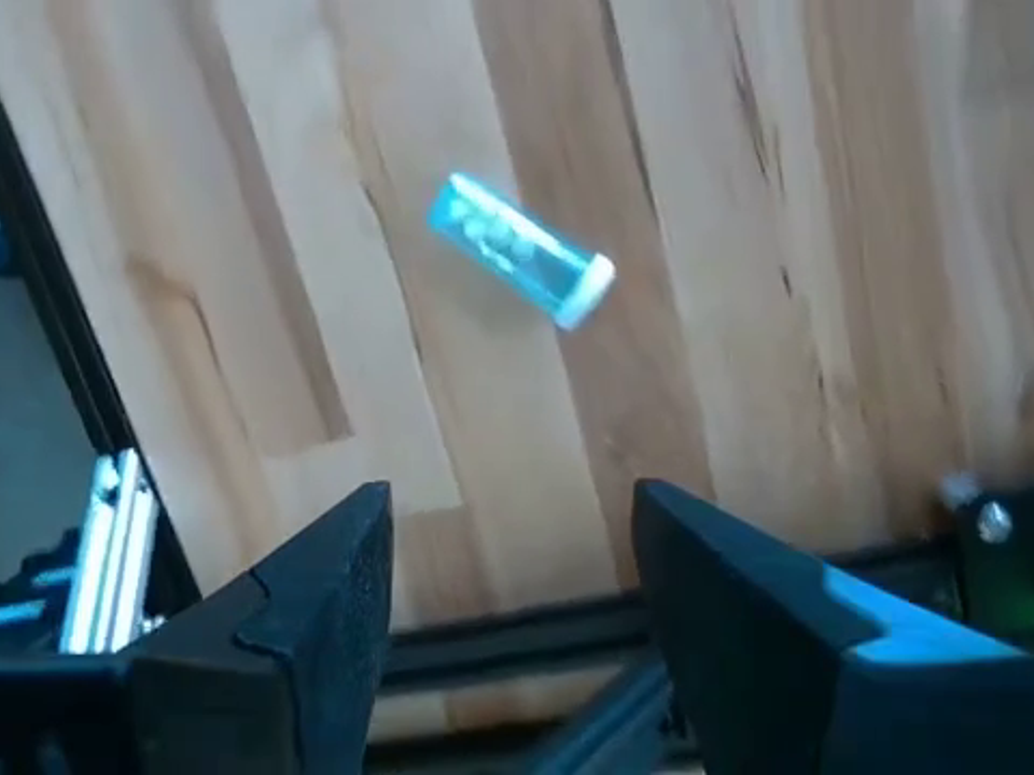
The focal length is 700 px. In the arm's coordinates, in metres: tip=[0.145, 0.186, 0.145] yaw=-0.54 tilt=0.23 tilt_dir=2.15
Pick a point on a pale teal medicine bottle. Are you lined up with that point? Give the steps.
Pale teal medicine bottle: pixel (556, 272)
Going straight down, the gripper lands at: (575, 328)
Gap right in the picture ≈ -0.006 m
Gap up in the picture ≈ 0.022 m
Picture right, in the arm's axes = (cos(yaw), sin(yaw)) = (cos(-0.54), sin(-0.54)) = (0.858, -0.514)
Picture up, in the arm's axes = (-sin(yaw), cos(yaw)) = (0.514, 0.858)
Move = gap right × picture right + gap up × picture up = -0.006 × (0.858, -0.514) + 0.022 × (0.514, 0.858) = (0.006, 0.022) m
Goal = tip + move = (0.145, 0.186) + (0.006, 0.022) = (0.151, 0.208) m
Distance to move = √(0.006² + 0.022²) = 0.023 m
Lined up (within 0.02 m)? 0.023 ≥ 0.02, so no
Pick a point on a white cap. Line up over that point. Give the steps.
White cap: pixel (599, 272)
Going straight down, the gripper lands at: (575, 328)
Gap right in the picture ≈ 0.009 m
Gap up in the picture ≈ 0.023 m
Picture right, in the arm's axes = (cos(yaw), sin(yaw)) = (cos(-0.54), sin(-0.54)) = (0.858, -0.514)
Picture up, in the arm's axes = (-sin(yaw), cos(yaw)) = (0.514, 0.858)
Move = gap right × picture right + gap up × picture up = 0.009 × (0.858, -0.514) + 0.023 × (0.514, 0.858) = (0.020, 0.015) m
Goal = tip + move = (0.145, 0.186) + (0.020, 0.015) = (0.165, 0.201) m
Distance to move = √(0.020² + 0.015²) = 0.025 m
Already lined up (within 0.02 m)? 0.025 ≥ 0.02, so no
